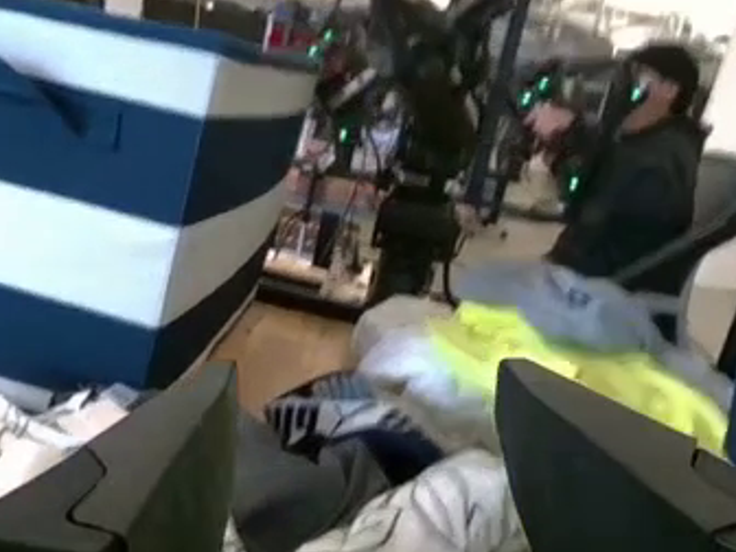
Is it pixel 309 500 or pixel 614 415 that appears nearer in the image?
pixel 614 415

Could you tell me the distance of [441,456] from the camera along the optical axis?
0.40m

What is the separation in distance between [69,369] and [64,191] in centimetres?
11.6

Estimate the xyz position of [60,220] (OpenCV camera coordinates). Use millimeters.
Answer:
(-181, -33, 403)

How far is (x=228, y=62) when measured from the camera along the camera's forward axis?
1.203 feet

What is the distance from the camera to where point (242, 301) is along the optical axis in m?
0.64

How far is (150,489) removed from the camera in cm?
6.3

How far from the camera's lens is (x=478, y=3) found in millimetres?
605

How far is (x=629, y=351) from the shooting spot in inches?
28.26

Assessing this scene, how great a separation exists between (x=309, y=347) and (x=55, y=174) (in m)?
0.34

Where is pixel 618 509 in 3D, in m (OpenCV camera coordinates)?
(0.026, 0.024, 0.075)

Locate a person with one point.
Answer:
(636, 156)

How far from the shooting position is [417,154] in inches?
27.54

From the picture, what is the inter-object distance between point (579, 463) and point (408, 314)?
0.55 metres

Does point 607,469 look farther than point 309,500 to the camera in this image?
No

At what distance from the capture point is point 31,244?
0.41 m

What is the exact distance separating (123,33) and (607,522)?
357 millimetres

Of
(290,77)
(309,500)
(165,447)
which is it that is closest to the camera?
(165,447)
